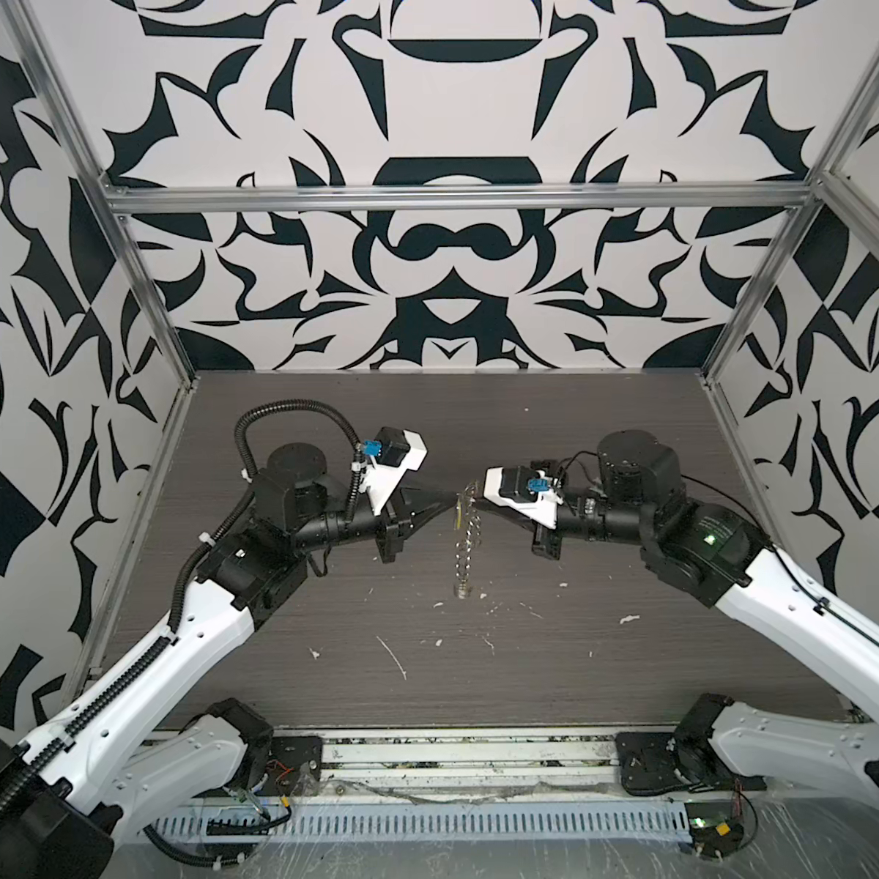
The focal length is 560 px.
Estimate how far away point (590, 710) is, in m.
0.80
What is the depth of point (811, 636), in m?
0.45
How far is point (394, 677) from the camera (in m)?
0.84
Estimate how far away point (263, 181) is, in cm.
94.1
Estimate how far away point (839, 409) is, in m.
0.90
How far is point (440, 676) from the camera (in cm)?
83.7
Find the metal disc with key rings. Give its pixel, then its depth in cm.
(467, 535), 65.0 cm
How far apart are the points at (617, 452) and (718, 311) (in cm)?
81.7
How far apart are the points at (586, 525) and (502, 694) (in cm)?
39.3
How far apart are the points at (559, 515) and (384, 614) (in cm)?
43.0
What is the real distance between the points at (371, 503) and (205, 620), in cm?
19.6
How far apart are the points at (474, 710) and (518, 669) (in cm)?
9.3
